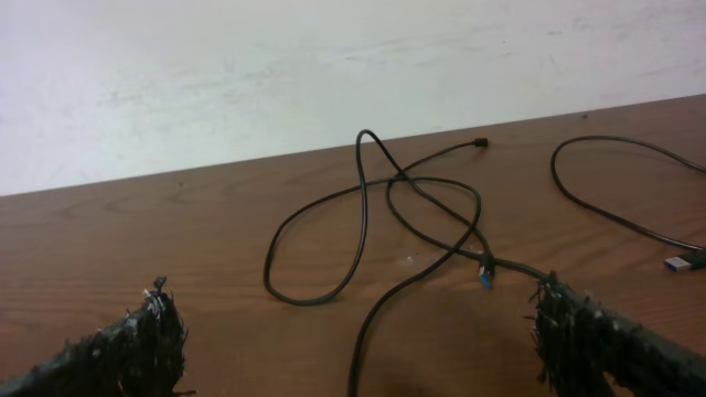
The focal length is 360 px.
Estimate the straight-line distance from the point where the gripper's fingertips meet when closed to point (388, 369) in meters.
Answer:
0.19

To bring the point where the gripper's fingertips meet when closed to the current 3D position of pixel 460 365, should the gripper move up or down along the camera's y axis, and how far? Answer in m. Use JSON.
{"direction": "down", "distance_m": 0.087}

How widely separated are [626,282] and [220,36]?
58.0 cm

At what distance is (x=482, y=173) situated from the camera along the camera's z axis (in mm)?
475

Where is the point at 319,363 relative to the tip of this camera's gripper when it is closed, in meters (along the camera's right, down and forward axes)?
(-0.023, 0.094, 0.181)

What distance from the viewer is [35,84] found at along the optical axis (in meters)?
0.58

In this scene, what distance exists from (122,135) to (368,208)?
0.47 m

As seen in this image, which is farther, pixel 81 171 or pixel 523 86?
pixel 81 171

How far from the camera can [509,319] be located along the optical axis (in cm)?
28.3

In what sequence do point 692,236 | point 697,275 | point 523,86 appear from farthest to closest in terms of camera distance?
1. point 523,86
2. point 692,236
3. point 697,275

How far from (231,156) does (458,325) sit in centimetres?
49.3

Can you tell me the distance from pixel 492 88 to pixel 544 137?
0.11 m

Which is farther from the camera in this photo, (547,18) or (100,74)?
(100,74)

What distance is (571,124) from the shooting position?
556 millimetres

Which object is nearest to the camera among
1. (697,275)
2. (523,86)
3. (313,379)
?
(313,379)

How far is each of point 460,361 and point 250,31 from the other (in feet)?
1.67

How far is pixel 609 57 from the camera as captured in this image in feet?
1.76

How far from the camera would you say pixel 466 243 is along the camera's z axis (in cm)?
36.8

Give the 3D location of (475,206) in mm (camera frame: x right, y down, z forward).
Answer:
(147, 11, 416)

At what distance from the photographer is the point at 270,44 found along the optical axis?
1.766ft

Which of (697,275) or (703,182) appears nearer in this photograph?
(697,275)

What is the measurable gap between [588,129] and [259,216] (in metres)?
0.50

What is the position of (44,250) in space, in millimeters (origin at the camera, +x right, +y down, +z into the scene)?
(-414, 73, 480)

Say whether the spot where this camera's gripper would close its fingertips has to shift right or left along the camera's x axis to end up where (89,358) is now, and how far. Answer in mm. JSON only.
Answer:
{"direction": "left", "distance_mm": 49}

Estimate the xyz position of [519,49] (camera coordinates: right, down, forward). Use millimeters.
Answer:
(254, -222, 532)

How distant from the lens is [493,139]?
21.85 inches

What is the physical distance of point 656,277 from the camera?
294 millimetres
